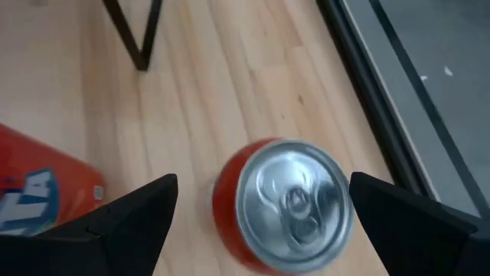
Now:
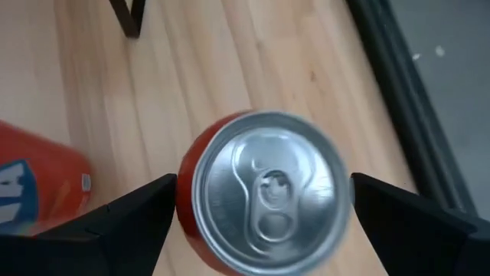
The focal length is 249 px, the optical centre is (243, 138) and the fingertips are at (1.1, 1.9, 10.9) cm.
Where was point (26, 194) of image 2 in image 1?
[51, 196]
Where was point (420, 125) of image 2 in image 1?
[400, 134]
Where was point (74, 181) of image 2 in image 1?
[88, 189]
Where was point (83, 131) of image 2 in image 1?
[98, 149]
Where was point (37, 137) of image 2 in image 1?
[59, 153]
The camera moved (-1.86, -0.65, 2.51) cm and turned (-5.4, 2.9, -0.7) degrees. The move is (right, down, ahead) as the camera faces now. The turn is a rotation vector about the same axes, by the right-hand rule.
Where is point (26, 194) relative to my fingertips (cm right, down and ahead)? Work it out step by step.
In image 1: (51, 196)
Lens distortion: small
With the camera's turn undone = (51, 196) rotated by (5.4, -2.9, 0.7) degrees = (33, 171)
Shift in y = 171 − 194 = -23 px
Pixels from centre = 171 − 138 = 33 px
Depth = (focal length × move down − pixels from centre × move ahead) ÷ shift = (249 × (-0.65) − 33 × 2.51) ÷ (-23) = (-161.85 − 82.83) ÷ (-23) = -244.68 ÷ (-23) = 10.6 cm
Right of the camera ≈ -9.4 cm
Down from the camera ≈ 2.4 cm
Offset = (right, down, depth) − fingertips = (-9.4, 2.4, 10.6) − (1.1, 1.9, 10.9) = (-10.5, 0.5, -0.3) cm
If I closed now, would that point be between the fingertips? no
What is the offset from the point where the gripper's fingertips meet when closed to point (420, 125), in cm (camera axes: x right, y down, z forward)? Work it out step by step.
In image 1: (400, 134)
Lens distortion: small
With the camera's turn undone = (400, 134) rotated by (5.4, -2.9, 0.7) degrees = (384, 113)
Shift in x = 384 − 420 = -36 px
Pixels from centre = 384 − 243 = 141 px
Depth = (focal length × move right − pixels from centre × move ahead) ÷ shift = (249 × (-1.86) − 141 × 2.51) ÷ (-36) = (-463.14 − 353.91) ÷ (-36) = -817.05 ÷ (-36) = 22.7 cm
Right of the camera ≈ 16.4 cm
Down from the camera ≈ -1.2 cm
Offset = (right, down, depth) − fingertips = (16.4, -1.2, 22.7) − (1.1, 1.9, 10.9) = (15.3, -3.1, 11.8) cm
If I closed now, would that point be between the fingertips? no
